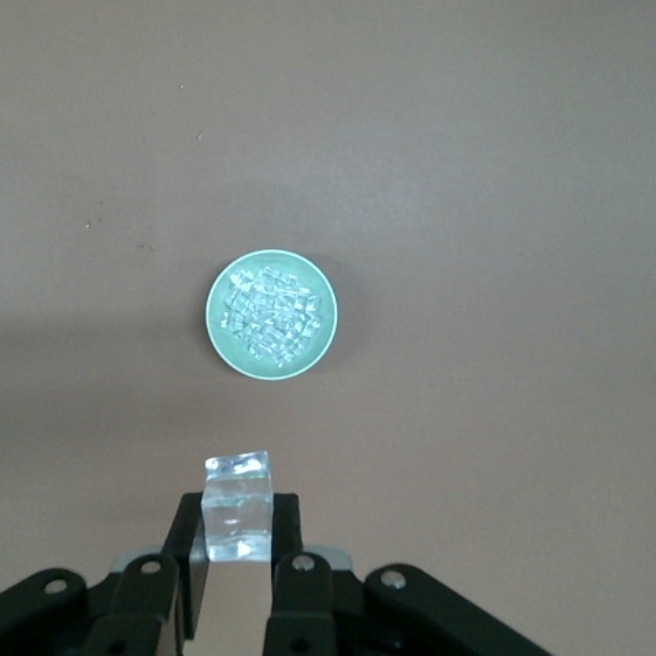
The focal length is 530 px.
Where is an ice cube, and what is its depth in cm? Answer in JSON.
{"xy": [237, 489], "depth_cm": 15.1}
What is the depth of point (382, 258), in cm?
58.9
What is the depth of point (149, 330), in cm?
59.5
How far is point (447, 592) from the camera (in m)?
0.10
